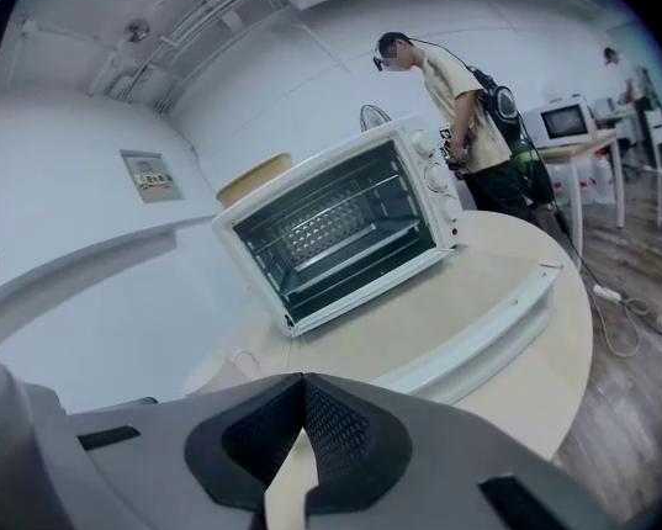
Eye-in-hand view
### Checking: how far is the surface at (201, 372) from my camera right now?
7.8 in.

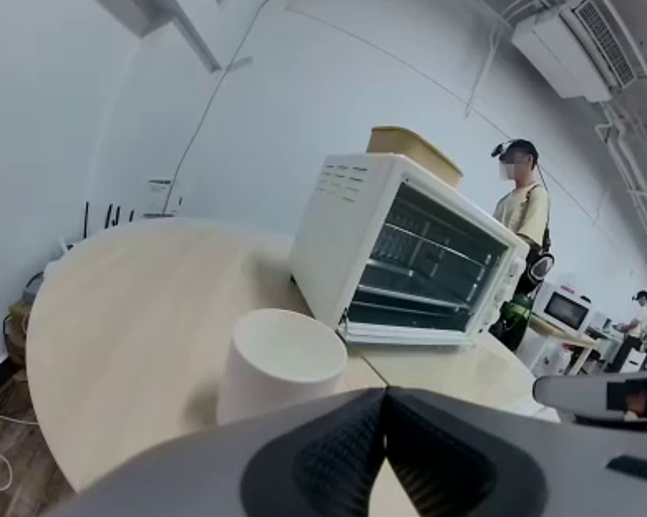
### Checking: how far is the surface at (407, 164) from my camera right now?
11.2 in.

